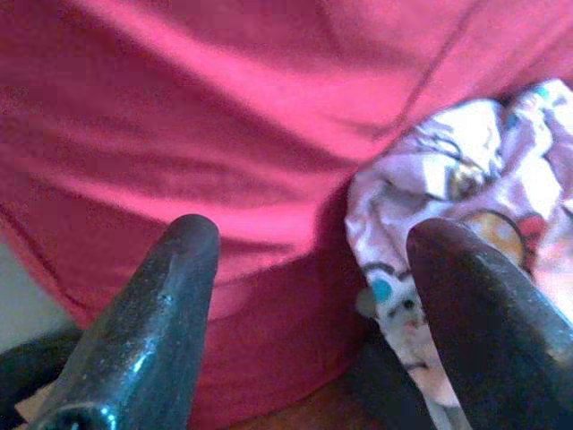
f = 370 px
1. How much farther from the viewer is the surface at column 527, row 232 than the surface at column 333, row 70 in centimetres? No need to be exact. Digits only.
13
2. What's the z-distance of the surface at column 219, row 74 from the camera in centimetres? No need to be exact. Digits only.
15
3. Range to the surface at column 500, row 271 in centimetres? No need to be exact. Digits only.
7
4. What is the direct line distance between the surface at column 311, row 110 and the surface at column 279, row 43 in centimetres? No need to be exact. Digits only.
5
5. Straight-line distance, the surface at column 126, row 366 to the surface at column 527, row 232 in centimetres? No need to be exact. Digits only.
35
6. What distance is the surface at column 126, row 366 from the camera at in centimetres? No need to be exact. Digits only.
5
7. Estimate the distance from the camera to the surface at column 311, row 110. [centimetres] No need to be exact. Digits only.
20
